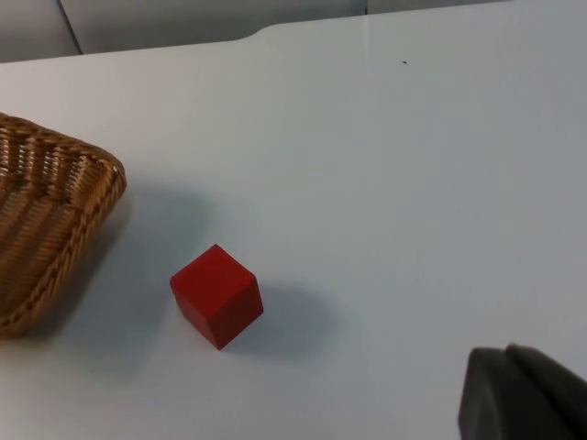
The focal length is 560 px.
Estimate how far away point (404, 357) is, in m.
0.423
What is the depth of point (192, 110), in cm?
64.1
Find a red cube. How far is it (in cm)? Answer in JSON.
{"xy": [215, 289], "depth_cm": 41.4}
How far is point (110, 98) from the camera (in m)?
0.668
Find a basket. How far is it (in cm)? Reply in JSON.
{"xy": [61, 183], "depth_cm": 55.0}
